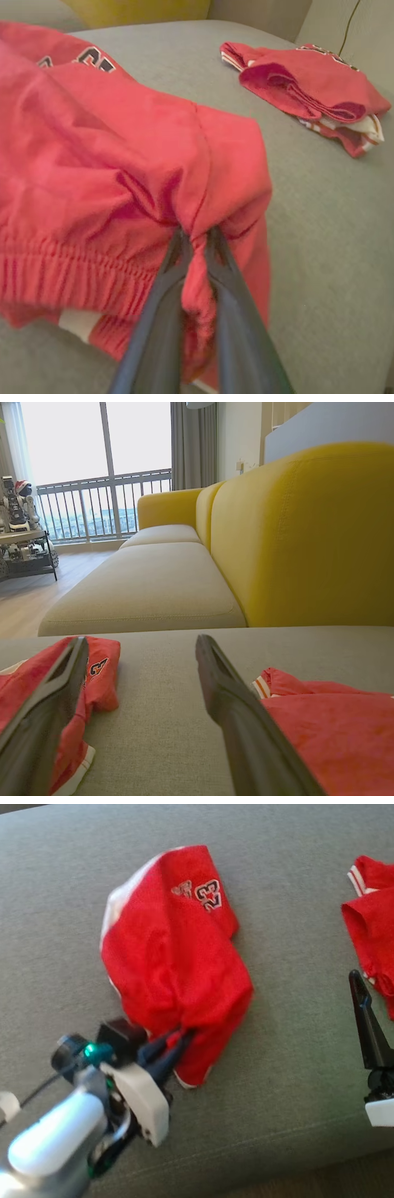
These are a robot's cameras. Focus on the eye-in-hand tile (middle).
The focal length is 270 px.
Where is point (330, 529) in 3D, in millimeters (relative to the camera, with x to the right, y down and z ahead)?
(250, -131, 592)

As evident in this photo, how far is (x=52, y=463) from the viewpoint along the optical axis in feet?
12.26

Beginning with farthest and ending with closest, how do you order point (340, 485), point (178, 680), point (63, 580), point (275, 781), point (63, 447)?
point (63, 447) > point (63, 580) > point (340, 485) > point (178, 680) > point (275, 781)

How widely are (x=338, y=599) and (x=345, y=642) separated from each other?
0.20m

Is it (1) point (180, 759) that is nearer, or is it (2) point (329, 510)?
(1) point (180, 759)

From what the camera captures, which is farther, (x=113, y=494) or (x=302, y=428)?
(x=113, y=494)

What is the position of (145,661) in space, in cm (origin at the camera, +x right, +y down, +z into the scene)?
(-7.4, 9.1, 38.2)

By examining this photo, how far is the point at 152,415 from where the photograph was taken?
3612 mm

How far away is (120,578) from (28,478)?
3830 mm

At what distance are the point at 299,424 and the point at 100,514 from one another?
3.32m

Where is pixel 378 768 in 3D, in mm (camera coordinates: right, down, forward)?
(127, 120, 205)

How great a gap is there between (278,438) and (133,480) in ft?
9.16

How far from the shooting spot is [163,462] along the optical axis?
12.463 ft

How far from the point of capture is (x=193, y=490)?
2.84 meters

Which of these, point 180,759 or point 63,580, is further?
point 63,580

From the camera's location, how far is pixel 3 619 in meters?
1.52

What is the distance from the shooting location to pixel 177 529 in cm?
235.1

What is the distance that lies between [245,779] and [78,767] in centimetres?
21.2

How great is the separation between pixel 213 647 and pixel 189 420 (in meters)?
3.98

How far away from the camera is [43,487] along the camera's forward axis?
379.0 centimetres

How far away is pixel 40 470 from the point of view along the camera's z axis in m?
3.75

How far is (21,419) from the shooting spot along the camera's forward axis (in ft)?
11.40

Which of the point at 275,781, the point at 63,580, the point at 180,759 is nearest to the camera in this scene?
the point at 275,781
